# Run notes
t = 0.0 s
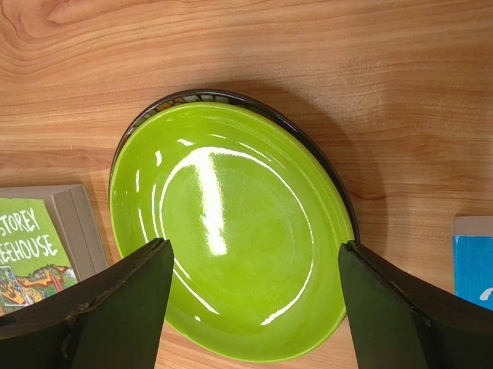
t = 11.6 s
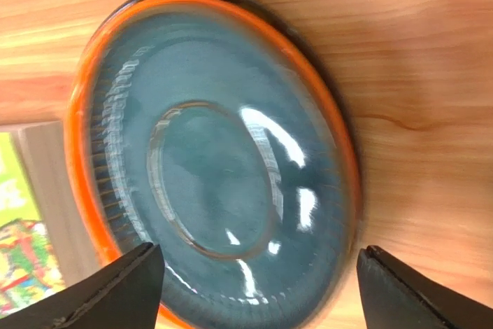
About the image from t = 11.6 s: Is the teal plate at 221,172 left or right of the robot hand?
left
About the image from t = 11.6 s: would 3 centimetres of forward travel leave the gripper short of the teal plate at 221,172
yes
